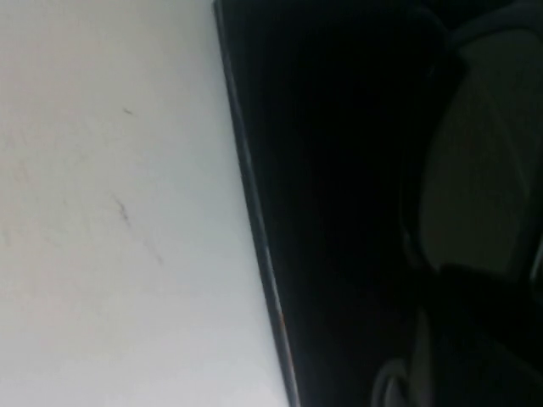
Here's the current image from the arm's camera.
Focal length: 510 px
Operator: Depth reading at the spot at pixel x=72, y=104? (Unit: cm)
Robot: 17.6 cm
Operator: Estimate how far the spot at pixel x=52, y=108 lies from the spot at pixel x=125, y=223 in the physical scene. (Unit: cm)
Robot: 4.6 cm
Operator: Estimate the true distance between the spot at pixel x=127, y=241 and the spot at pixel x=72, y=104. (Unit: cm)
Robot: 5.0 cm
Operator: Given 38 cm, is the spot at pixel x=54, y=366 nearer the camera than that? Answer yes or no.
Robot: yes
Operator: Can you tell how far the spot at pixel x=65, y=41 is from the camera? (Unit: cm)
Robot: 17.3 cm
